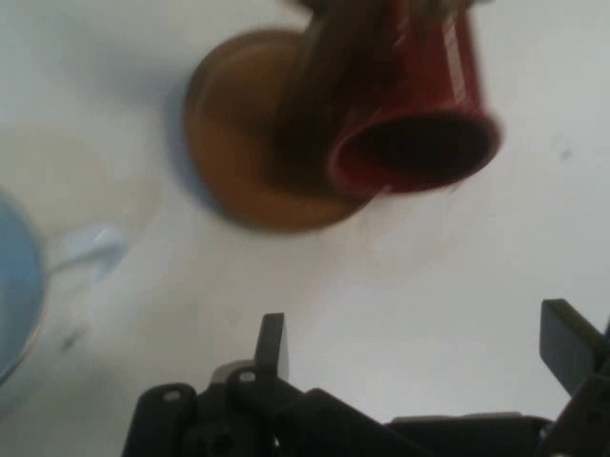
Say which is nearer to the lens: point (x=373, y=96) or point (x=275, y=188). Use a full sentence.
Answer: Of the two, point (x=373, y=96) and point (x=275, y=188), the one nearest the camera is point (x=373, y=96).
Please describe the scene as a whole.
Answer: The scene is a slightly blurred view of a white surface, on which a brown wooden stand with a round base is seen with a red mug beside its post. A pale mug with a bluish interior is partly visible at the left edge. Black gripper fingers appear along the bottom of the image.
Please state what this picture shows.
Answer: The picture shows a red mug at a brown wooden stand on a white surface, with part of a pale mug at the left and a black gripper at the bottom.
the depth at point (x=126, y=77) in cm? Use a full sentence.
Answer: The depth of point (x=126, y=77) is 39.0 centimeters.
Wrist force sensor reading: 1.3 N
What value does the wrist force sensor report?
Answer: 1.3 N
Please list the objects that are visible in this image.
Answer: A red mug, a brown wooden stand with a round base, a pale mug with a handle, and black gripper fingers are visible.
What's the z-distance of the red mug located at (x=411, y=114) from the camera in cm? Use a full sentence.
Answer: The distance from the camera to the red mug located at (x=411, y=114) is 28.9 centimeters.
